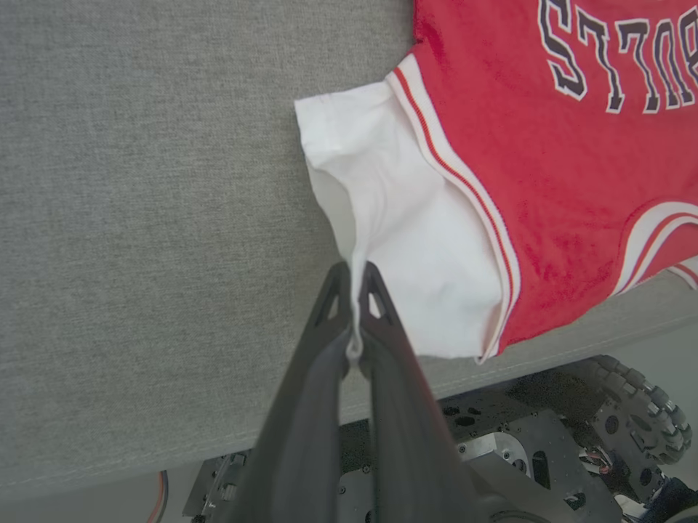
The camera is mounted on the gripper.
(1) Is the surface at (73, 210) farther from the camera than the surface at (608, 314), or is it the other way around?
A: the surface at (608, 314)
B: the surface at (73, 210)
Solution: A
(2) what is the distance from camera to the surface at (578, 219) minus the distance to the surface at (362, 144)
A: 2.0 centimeters
B: 3.7 centimeters
Solution: B
(3) From where this photo was taken, how far away is the surface at (45, 362)?
A: 24.0 centimeters
B: 14.5 centimeters
C: 8.8 centimeters
Solution: B
